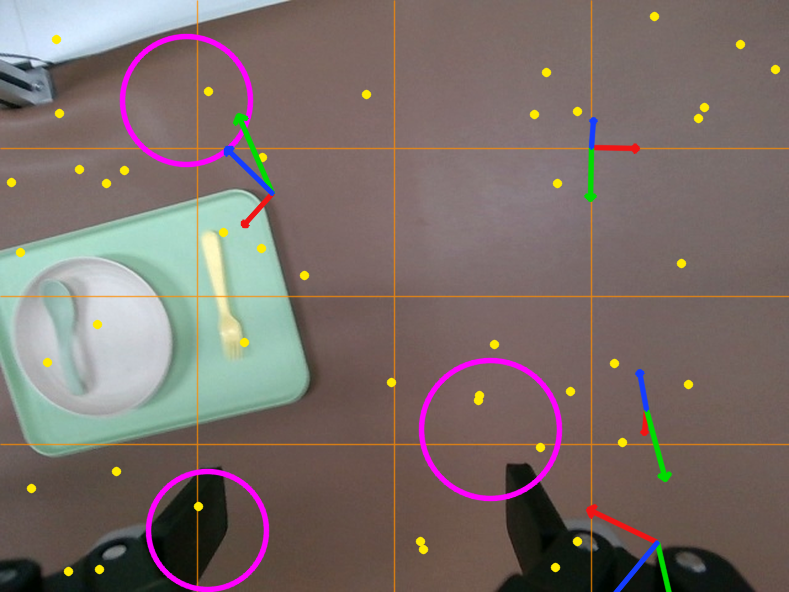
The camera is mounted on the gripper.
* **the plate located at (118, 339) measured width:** 19.2 centimeters
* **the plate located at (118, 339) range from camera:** 59.2 centimeters
